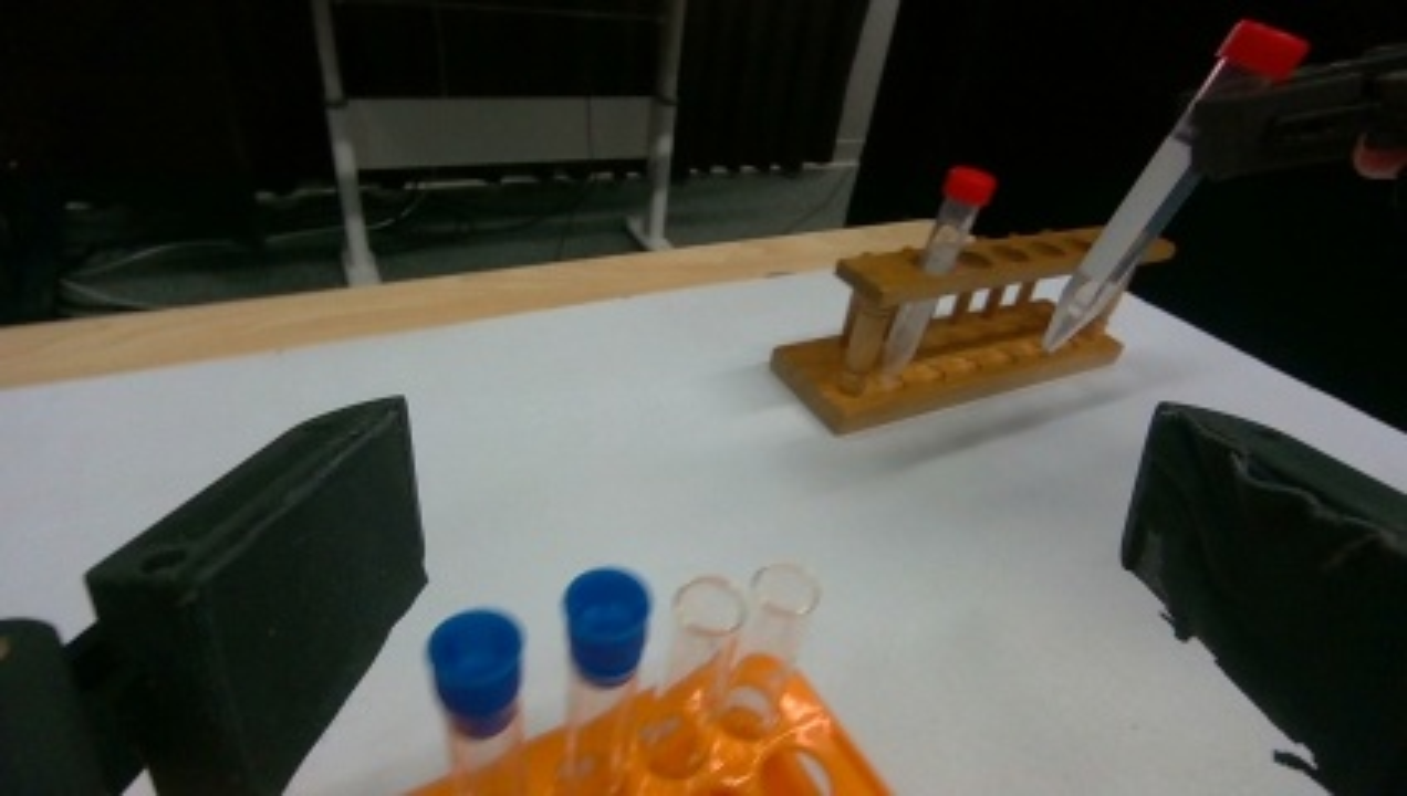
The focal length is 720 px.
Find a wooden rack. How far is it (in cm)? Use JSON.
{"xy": [980, 356], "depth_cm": 44.0}
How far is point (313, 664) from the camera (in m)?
0.07
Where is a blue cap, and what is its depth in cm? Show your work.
Location: (608, 598)
Endpoints: (607, 568), (607, 684)
Span in the image = 684 - 568 = 116 px
True span ≈ 2.1 cm
Depth = focal length * true span / span in the image = 720 * 2.1 / 116 = 13.0 cm
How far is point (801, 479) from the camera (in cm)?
34.7
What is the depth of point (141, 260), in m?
1.63
